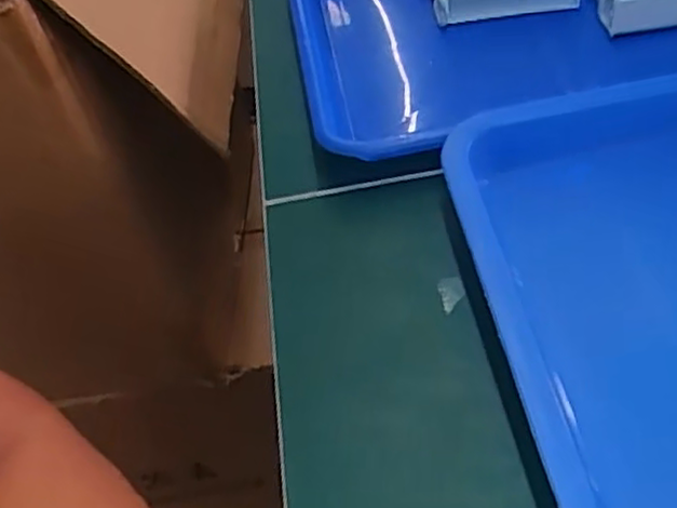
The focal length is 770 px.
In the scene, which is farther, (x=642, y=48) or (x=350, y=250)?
(x=642, y=48)

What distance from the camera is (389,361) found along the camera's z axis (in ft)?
1.23

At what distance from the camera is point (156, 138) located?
51.5cm

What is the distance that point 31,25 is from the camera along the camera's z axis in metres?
0.44

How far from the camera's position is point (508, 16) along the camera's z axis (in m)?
0.52

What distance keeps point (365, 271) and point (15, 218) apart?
0.952 ft

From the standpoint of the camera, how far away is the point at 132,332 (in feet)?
2.09

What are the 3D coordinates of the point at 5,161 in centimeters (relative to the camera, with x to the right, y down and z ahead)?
(-21.6, -6.1, 53.3)

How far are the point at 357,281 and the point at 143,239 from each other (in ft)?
0.76

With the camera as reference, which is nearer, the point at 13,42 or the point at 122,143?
the point at 13,42

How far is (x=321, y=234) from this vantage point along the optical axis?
434 millimetres

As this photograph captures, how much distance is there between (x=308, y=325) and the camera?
395mm

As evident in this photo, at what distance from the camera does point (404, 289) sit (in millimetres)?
398

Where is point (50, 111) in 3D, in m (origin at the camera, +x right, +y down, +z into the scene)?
(-0.173, -0.087, 0.487)

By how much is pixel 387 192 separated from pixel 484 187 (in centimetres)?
5.6

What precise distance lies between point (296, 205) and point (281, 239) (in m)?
0.03

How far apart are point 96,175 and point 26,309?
6.10 inches

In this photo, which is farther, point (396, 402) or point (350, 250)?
point (350, 250)

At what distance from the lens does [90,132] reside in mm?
503

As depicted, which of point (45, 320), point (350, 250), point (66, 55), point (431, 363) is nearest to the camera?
point (431, 363)

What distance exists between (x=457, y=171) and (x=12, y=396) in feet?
0.78

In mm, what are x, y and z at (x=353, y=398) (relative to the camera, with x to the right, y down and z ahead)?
(8, 68, 365)

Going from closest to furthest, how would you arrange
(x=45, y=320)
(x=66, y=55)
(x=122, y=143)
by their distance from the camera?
(x=66, y=55) → (x=122, y=143) → (x=45, y=320)
